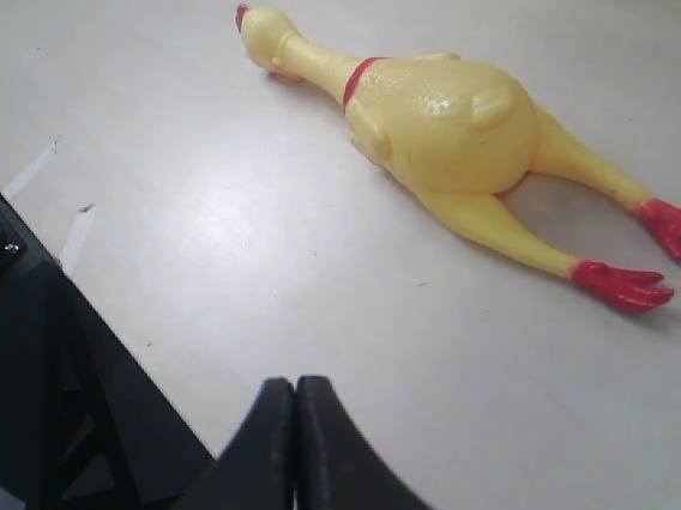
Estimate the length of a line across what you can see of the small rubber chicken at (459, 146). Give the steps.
Physical size ≈ 8.6 cm
Endpoints: (419, 198), (514, 77)
Size in the image = √((514 − 419)² + (198 − 77)²) = 154 px
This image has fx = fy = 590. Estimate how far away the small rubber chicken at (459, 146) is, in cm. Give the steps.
Distance = focal length × physical size / size in the image = 590 × 8.6 / 154 = 32.9 cm
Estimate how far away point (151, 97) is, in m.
0.567
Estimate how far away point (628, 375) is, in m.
0.301
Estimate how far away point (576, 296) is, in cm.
33.0
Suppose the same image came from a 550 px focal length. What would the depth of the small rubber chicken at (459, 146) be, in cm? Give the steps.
Distance = focal length × physical size / size in the image = 550 × 8.6 / 154 = 30.7 cm
